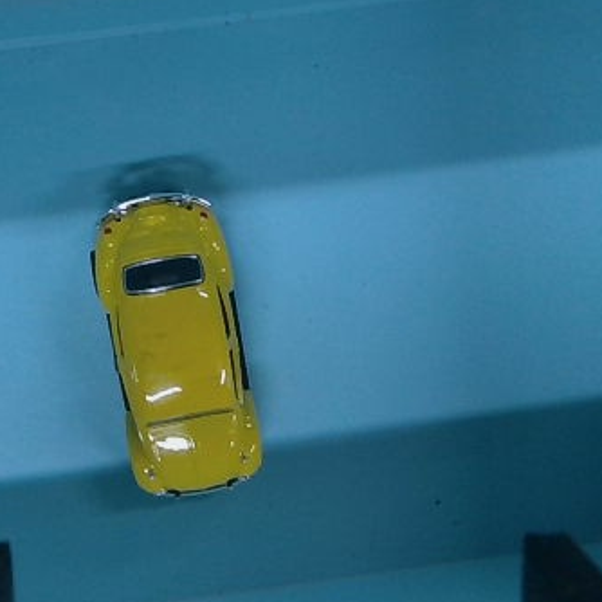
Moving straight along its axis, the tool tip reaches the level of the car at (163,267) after 111 mm.
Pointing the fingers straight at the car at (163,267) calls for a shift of 24 mm left and 44 mm up.
